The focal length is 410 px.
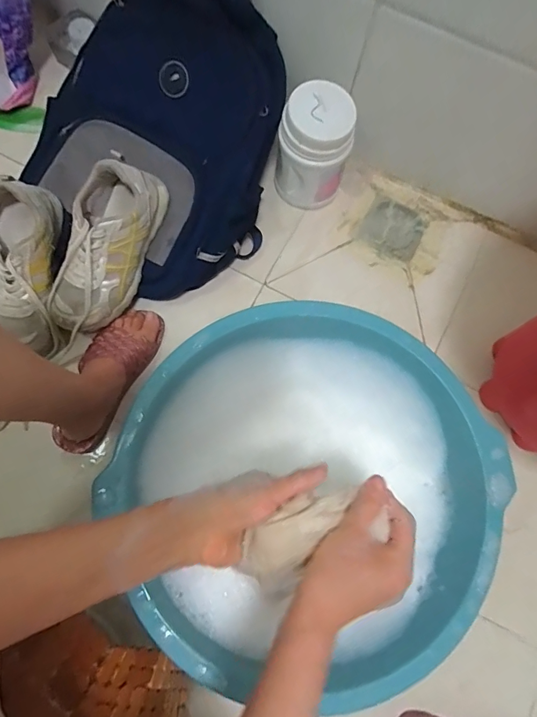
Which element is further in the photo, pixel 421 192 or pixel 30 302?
pixel 421 192

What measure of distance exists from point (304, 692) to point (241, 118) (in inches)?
26.64

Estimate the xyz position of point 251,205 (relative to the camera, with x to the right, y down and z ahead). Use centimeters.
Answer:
(-2.6, -22.9, 61.7)

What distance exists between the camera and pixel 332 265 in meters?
0.698

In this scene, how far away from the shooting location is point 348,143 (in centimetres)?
59.3

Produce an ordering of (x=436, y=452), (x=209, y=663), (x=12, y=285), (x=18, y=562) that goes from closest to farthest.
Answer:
(x=18, y=562) → (x=209, y=663) → (x=436, y=452) → (x=12, y=285)

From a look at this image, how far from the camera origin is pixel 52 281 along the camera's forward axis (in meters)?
0.594

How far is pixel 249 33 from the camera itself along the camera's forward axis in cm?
57.9

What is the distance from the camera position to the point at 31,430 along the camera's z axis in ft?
1.989

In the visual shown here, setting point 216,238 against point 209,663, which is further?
point 216,238

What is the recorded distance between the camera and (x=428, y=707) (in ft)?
1.809

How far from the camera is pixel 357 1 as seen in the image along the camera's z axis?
513mm

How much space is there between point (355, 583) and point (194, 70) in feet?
2.273

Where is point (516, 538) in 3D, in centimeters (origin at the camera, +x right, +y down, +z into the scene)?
(37.0, 26.7, 61.3)

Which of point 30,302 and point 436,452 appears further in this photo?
point 30,302

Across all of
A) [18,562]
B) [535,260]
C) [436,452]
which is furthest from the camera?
[535,260]

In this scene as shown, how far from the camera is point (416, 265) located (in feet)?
2.311

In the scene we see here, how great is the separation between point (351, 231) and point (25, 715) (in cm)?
74.1

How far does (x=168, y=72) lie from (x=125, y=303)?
1.145 feet

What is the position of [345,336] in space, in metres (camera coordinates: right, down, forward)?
(0.090, -0.026, 0.484)

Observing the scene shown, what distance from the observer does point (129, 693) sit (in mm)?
403

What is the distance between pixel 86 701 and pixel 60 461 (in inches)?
12.70

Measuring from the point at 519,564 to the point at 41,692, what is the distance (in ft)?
2.029
